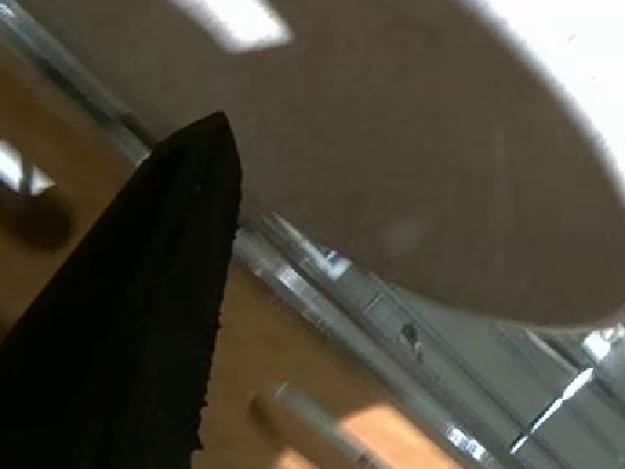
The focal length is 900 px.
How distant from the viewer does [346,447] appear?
16.9 cm

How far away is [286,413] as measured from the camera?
163 mm

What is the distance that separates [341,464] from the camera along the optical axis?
17.0 centimetres

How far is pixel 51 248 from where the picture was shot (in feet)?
0.472

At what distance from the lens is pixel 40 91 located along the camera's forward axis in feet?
0.443
